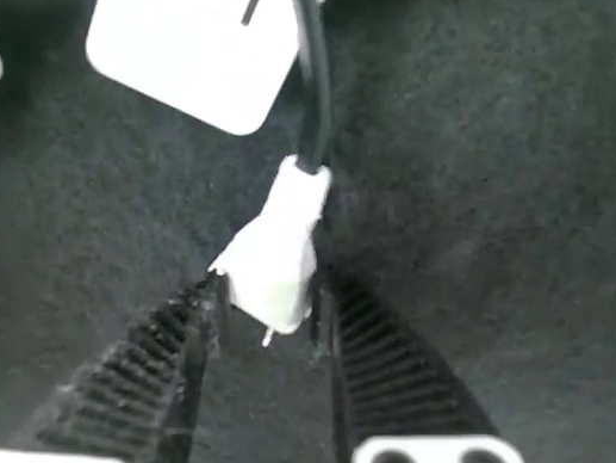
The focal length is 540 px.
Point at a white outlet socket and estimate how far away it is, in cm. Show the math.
Position in the image: (194, 26)
Endpoints: (87, 36), (296, 36)
Apparent span = 296 − 87 = 209 px
Real span ≈ 3.5 cm
Depth = focal length × real span ÷ apparent span = 540 × 3.5 ÷ 209 = 9.0 cm
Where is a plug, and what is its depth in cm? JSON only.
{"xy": [268, 260], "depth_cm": 11.3}
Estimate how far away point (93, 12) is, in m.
0.097
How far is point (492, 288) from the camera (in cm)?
12.1
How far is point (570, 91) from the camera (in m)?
0.097
